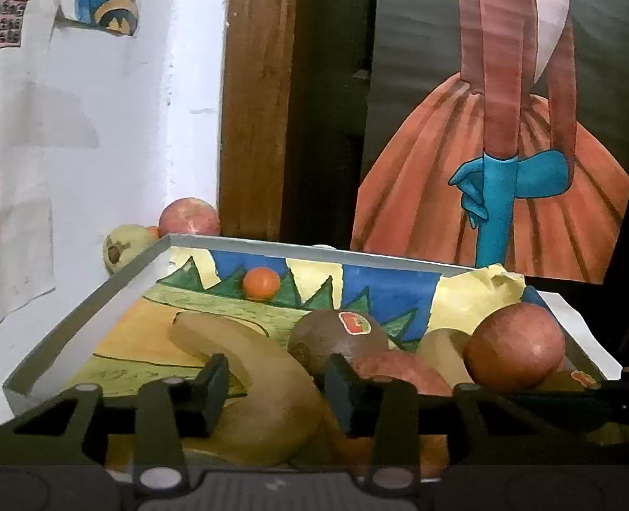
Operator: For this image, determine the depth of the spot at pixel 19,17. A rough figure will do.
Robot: 16 centimeters
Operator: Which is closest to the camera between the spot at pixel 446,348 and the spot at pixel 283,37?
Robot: The spot at pixel 446,348
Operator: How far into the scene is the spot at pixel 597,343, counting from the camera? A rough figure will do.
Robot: 32 centimeters
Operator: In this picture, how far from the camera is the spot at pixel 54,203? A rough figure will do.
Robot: 25 centimeters
